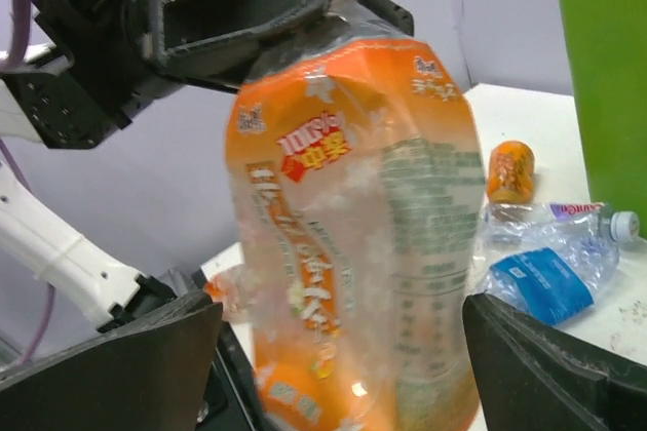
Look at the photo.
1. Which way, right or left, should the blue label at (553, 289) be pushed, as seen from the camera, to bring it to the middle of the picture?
left
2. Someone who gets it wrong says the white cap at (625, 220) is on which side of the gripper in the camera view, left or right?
left
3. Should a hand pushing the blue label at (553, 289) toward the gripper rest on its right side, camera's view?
yes
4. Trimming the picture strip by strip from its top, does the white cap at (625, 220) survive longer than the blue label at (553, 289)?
no
